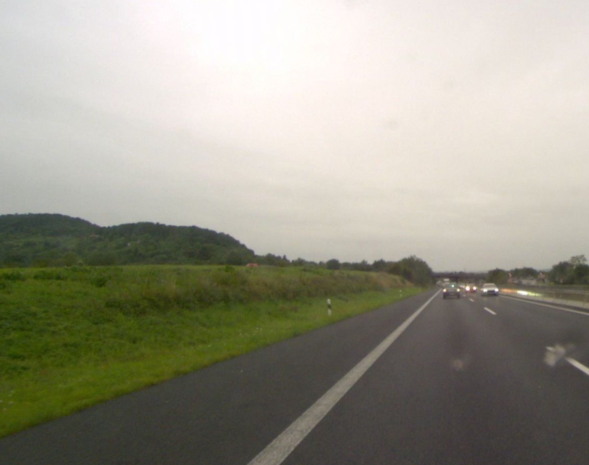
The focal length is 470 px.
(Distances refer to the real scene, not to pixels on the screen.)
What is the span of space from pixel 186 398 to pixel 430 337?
773cm

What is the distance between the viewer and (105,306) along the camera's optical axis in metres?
16.4

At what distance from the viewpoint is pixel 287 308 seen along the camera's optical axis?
25.8 m

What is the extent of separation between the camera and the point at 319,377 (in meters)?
8.71

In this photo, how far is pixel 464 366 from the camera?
845 centimetres

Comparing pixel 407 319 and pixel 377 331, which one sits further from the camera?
pixel 407 319

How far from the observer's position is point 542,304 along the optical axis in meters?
27.0

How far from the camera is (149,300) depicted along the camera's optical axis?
58.5 feet

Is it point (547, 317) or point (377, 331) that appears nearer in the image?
point (377, 331)

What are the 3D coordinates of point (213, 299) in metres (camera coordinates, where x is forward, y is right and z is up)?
(21.76, -3.03, -2.87)

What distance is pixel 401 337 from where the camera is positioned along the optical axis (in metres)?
14.2

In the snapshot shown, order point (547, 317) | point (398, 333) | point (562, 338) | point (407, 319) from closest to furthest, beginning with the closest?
point (562, 338), point (398, 333), point (547, 317), point (407, 319)

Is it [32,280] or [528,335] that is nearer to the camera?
[528,335]

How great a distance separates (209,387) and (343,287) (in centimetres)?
3613

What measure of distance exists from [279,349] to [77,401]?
18.2ft

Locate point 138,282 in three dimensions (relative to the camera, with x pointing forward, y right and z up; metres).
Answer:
(21.74, -5.74, -2.11)

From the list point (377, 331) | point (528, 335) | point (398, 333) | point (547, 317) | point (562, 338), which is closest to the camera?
point (562, 338)

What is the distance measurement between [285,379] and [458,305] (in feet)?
78.6

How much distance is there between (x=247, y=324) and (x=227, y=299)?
224 centimetres

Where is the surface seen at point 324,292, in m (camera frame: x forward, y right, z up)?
(37.59, 2.58, -4.64)

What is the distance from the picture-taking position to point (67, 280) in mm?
21354

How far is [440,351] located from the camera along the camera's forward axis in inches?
416

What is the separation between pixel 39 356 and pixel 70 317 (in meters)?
2.89
